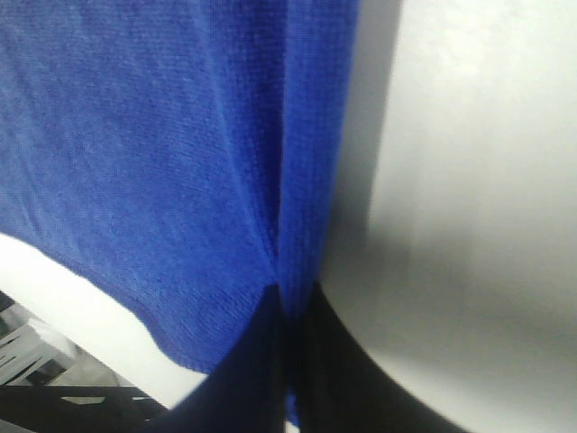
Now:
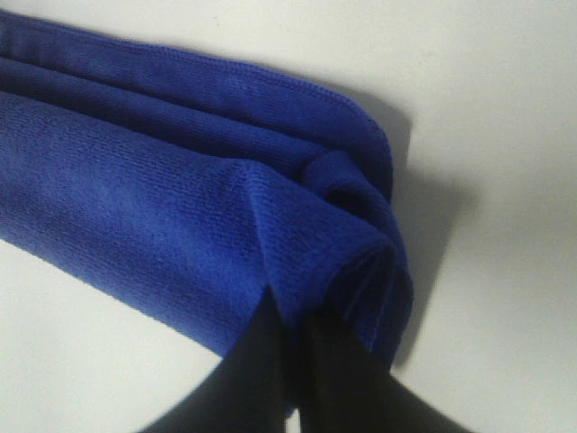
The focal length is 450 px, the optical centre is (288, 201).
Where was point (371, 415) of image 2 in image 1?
on the gripper
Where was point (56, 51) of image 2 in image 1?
out of view
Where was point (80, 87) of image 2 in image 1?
out of view
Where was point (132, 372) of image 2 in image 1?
out of view
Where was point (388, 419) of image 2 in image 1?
on the gripper
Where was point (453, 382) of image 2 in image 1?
out of view
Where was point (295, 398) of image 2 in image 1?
on the gripper
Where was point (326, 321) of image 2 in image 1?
on the gripper
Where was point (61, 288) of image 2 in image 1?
out of view
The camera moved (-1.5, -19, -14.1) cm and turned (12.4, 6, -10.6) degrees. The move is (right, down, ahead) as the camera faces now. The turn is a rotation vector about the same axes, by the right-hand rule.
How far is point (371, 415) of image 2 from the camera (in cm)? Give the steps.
Match in image 1: it moves with the camera, so can't triangulate
Depth ≈ 6.4 cm
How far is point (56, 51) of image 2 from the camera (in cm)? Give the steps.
Match in image 1: out of view, so can't triangulate
Depth ≈ 21.5 cm
